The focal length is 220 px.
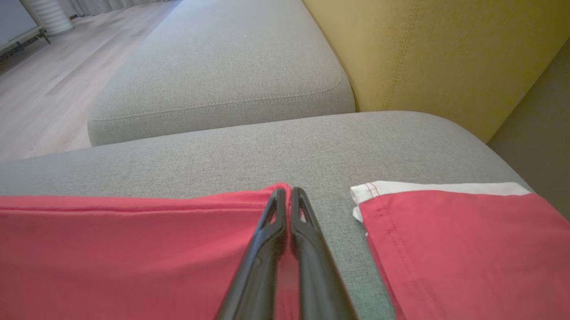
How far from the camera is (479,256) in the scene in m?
0.122

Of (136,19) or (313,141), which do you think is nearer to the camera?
(313,141)

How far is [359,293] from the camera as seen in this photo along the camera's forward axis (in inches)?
5.79

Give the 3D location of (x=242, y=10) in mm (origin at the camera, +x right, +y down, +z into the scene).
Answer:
(-129, -511, 659)

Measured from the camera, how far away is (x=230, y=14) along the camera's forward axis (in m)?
0.633

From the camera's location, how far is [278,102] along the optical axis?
39.7 centimetres

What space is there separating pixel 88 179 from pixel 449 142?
1.364ft

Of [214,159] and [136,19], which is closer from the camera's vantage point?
[214,159]

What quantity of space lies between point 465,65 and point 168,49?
59.3cm

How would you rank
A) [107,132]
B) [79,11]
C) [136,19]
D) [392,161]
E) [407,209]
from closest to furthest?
[407,209] < [392,161] < [107,132] < [136,19] < [79,11]

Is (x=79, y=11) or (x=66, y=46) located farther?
(x=79, y=11)

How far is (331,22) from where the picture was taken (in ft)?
1.903

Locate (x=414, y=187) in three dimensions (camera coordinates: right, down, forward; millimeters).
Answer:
(98, 7, 165)

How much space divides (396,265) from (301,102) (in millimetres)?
331

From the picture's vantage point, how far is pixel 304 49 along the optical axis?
47.8 cm

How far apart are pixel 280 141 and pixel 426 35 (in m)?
0.260

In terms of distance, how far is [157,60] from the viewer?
18.69 inches

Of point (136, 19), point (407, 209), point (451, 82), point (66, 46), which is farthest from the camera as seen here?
point (136, 19)

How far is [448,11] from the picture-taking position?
0.272m

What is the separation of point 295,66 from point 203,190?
1.088ft

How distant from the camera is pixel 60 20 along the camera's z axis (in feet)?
6.888

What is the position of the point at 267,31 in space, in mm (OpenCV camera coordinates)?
(-44, -358, 532)
